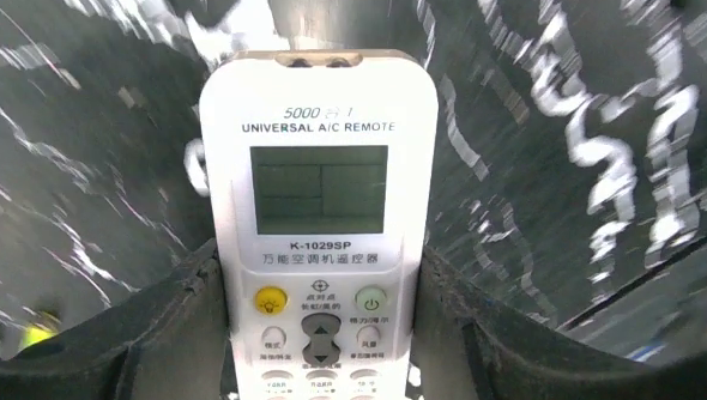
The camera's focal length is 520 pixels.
Of point x=257, y=116 and point x=436, y=66, the shallower in depth is point x=257, y=116.
Point x=484, y=302 has a depth from the camera of 99 millimeters.
The camera is separated from point x=302, y=332 by 133 millimeters.
Point x=451, y=377 lies at roughly 101 millimeters from the camera.
Taking depth into account, point x=484, y=302 and point x=436, y=66 are 124 millimeters apart.
A straight line from point x=526, y=241 to point x=257, y=116 would be 198 millimeters long.
Between point x=692, y=328 and point x=451, y=377, the distance is 342 millimeters.
The estimated depth of point x=692, y=328 from the camera is 363 millimeters.
